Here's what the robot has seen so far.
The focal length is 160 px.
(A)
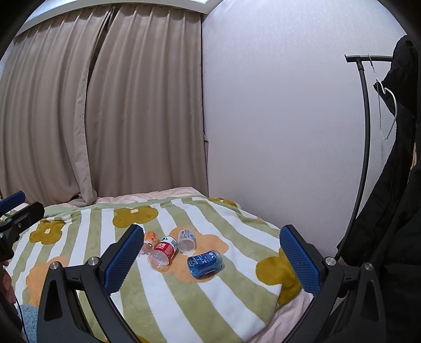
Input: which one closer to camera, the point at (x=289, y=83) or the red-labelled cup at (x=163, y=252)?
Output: The red-labelled cup at (x=163, y=252).
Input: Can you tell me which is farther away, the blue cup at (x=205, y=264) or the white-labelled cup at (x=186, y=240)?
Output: The white-labelled cup.
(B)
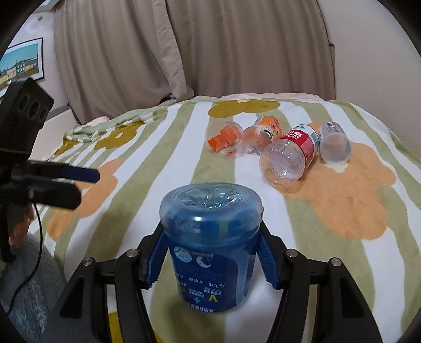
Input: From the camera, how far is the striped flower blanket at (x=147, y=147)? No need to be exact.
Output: Around 38 cm.
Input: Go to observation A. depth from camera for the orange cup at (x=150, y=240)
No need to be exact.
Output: Around 49 cm.
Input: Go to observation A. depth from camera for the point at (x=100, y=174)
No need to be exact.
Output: Around 92 cm.
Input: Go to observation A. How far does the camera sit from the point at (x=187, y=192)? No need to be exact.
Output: Around 109 cm.
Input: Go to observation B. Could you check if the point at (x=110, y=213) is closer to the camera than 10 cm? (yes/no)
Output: No.
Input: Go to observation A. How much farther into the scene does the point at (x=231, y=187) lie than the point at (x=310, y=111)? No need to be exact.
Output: Around 51 cm.
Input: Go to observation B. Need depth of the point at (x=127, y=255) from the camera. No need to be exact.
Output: Around 7 cm.
